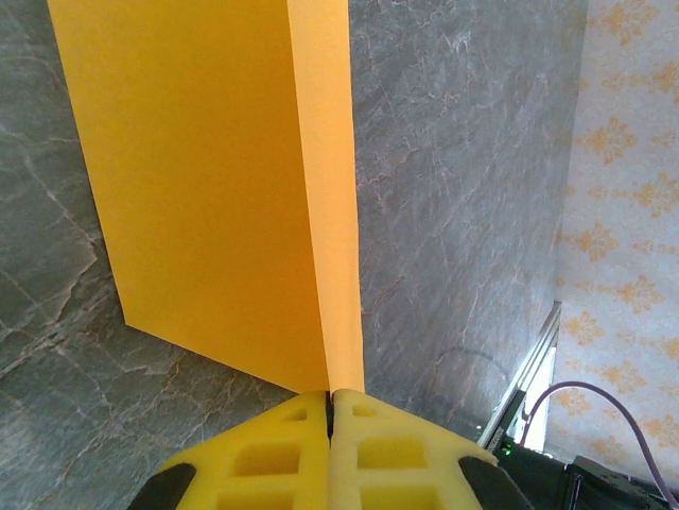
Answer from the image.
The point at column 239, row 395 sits 137 millimeters from the camera.
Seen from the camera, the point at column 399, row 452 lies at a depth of 72 millimeters.
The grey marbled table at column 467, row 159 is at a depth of 256 millimeters.
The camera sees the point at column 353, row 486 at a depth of 57 millimeters.
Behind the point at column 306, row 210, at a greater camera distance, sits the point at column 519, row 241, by 314 millimeters.
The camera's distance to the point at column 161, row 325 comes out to 95 millimeters.
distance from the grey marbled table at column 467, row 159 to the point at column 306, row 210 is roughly 209 millimeters
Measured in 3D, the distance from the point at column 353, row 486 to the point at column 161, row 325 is 59 millimeters.
